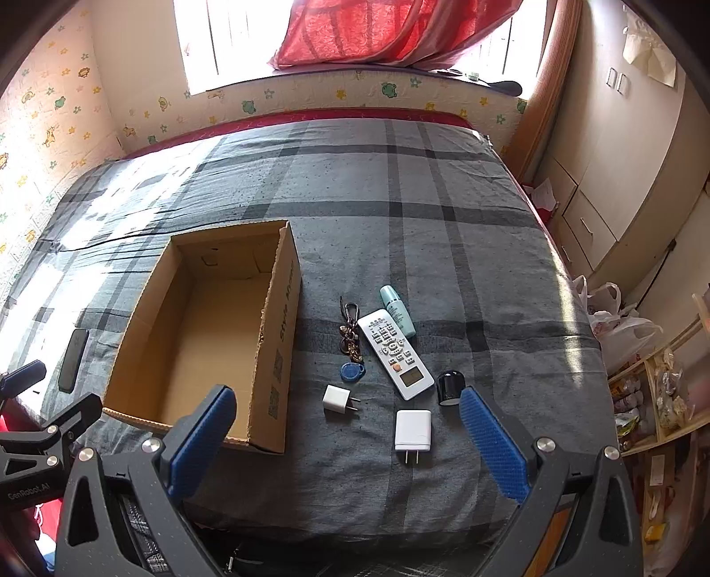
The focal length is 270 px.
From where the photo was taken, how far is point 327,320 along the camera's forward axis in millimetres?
403

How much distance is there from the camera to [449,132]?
29.82 inches

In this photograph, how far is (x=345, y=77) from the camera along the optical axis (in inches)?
36.51

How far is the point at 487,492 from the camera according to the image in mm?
247

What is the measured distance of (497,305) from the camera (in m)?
0.401

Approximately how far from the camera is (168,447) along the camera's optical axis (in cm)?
6.5

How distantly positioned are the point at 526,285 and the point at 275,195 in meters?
0.564

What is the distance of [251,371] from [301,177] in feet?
1.623

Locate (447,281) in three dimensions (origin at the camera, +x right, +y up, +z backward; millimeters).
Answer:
(162, 44, -433)

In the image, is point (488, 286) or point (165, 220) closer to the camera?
point (488, 286)

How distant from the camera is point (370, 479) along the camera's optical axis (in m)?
0.276

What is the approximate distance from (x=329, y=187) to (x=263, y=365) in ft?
1.572

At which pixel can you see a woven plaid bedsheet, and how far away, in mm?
(444,249), 475 mm

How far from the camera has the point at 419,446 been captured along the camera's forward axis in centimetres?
27.8

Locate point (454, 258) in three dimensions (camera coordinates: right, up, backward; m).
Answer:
(0.187, 0.088, -0.460)

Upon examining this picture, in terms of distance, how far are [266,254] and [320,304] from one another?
0.383 ft

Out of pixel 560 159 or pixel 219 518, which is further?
pixel 560 159

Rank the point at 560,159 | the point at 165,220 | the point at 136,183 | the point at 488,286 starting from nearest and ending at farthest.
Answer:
the point at 488,286
the point at 165,220
the point at 136,183
the point at 560,159
